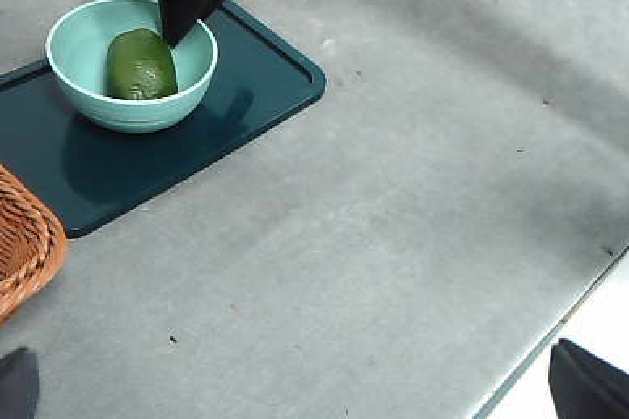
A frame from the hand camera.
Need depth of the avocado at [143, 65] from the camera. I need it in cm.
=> About 53.4 cm
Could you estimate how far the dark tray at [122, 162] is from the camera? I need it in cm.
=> About 53.4 cm
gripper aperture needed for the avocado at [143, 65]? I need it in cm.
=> About 4.8 cm
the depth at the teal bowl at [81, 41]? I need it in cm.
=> About 55.1 cm
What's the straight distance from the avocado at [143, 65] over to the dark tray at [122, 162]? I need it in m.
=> About 0.072 m
